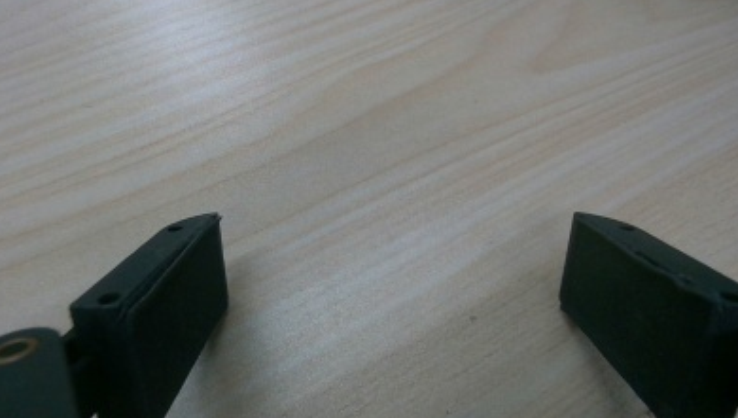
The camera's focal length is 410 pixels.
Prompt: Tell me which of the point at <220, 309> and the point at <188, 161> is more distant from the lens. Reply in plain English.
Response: Of the pair the point at <220, 309> and the point at <188, 161>, the one farther out is the point at <188, 161>.

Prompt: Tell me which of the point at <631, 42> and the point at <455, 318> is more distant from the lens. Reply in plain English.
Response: Of the pair the point at <631, 42> and the point at <455, 318>, the one farther out is the point at <631, 42>.

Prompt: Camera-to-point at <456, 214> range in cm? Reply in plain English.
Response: The camera sees the point at <456, 214> at a depth of 12 centimeters.

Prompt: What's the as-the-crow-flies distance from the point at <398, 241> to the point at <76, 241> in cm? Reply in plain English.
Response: A straight line from the point at <398, 241> to the point at <76, 241> would be 9 centimeters long.

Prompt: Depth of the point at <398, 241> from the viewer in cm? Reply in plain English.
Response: The estimated depth of the point at <398, 241> from the camera is 11 centimeters.

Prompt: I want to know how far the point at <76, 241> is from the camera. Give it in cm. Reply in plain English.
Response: From where the picture was taken, the point at <76, 241> is about 11 centimeters away.

